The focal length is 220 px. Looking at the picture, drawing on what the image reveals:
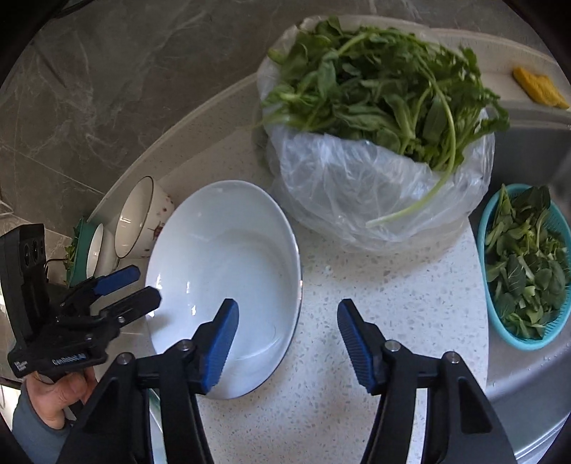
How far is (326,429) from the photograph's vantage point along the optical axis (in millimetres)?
122

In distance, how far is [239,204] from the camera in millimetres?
156

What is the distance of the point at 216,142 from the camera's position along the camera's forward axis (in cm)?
27.5

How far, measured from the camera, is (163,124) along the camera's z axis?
0.24 meters

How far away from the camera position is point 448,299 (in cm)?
11.4

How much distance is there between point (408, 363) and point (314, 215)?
0.09m

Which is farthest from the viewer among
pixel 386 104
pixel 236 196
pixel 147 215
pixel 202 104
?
pixel 202 104

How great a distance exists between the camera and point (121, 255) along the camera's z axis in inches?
8.69

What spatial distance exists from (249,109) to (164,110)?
0.390ft

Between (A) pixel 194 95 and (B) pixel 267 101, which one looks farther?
(A) pixel 194 95

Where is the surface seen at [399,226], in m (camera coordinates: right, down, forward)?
(0.061, -0.012, 0.107)

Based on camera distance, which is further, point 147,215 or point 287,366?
point 147,215

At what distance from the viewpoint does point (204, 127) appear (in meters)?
0.25

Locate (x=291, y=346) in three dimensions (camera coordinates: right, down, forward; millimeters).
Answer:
(4, 76, 155)

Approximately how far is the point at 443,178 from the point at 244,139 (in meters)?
0.23

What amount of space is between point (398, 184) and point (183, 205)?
15.9cm

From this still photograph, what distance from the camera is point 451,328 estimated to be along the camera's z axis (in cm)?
10.7

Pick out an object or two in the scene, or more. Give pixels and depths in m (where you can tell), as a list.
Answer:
- yellow sponge (539, 87)
- white deep plate (221, 264): 0.198 m
- smaller white bowl (96, 253)
